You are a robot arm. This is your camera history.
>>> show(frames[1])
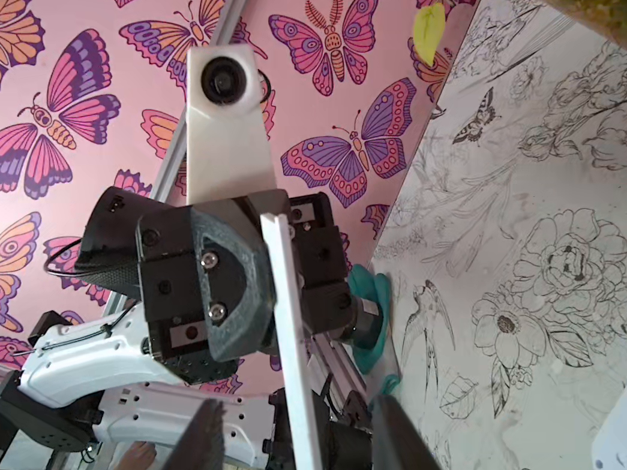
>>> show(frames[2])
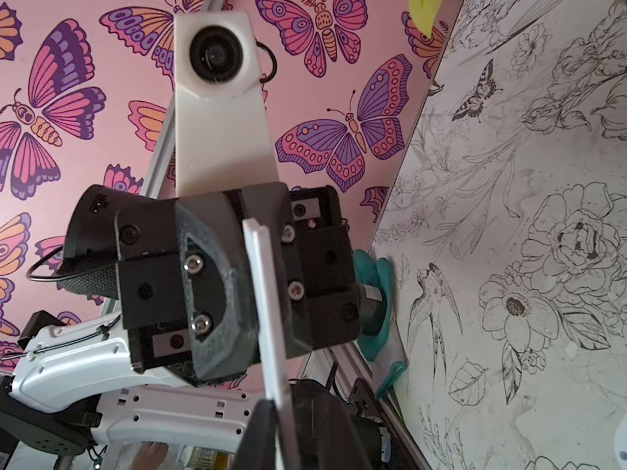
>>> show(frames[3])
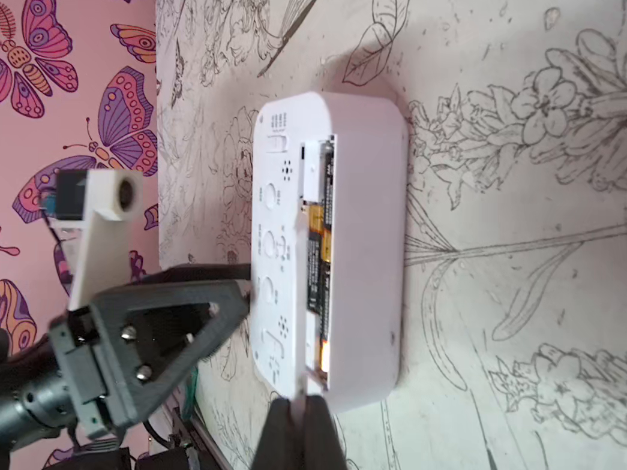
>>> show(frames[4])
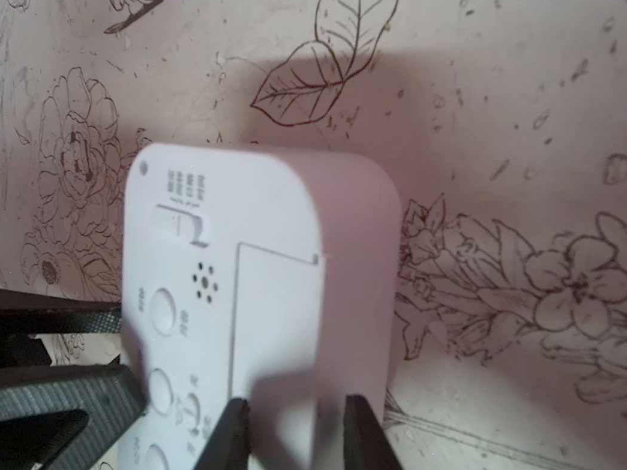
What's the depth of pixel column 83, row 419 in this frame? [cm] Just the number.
12.2
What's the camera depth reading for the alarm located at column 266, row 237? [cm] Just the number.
9.4
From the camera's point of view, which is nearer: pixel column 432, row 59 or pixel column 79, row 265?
pixel column 432, row 59
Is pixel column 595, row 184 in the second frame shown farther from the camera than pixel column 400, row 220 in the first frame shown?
no
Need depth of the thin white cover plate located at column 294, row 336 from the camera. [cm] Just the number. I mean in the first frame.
11.8
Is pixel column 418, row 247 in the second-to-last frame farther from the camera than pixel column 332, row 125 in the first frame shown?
no
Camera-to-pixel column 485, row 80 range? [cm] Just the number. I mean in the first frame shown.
59.5
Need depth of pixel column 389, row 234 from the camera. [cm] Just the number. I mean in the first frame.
71.3
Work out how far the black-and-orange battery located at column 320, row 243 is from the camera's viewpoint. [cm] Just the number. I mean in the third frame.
17.5
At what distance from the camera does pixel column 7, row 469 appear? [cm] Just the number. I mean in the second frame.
74.1
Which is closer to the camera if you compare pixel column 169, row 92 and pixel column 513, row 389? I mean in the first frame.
pixel column 513, row 389
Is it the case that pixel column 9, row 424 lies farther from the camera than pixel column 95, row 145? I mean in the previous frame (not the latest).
no
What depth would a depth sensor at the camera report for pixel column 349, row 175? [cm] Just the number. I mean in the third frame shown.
16.7
